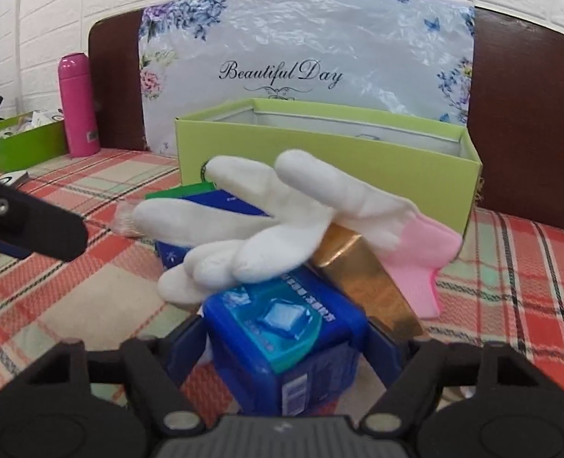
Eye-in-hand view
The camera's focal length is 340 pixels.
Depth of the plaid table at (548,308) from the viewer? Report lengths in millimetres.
207 mm.
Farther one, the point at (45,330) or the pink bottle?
The pink bottle.
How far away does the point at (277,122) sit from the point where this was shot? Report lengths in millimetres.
436 mm.
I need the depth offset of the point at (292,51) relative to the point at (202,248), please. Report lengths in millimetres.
221 mm.
